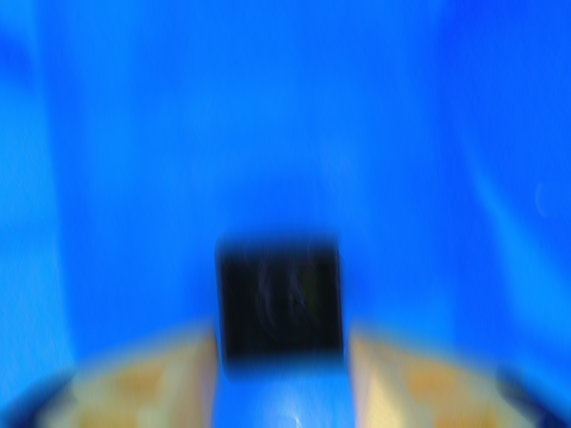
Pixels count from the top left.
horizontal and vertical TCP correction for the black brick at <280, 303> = 0.00 m left and 0.01 m up.
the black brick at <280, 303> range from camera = 0.09 m.
